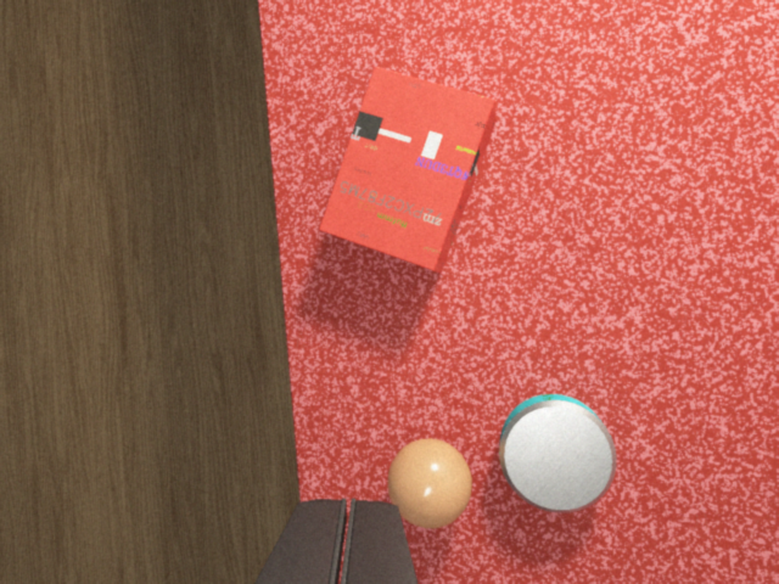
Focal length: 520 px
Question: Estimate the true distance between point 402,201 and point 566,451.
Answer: 225 mm

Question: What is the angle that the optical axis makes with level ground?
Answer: 77°

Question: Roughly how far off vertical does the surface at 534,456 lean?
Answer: 90°

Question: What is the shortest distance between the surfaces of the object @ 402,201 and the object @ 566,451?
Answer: 125 mm

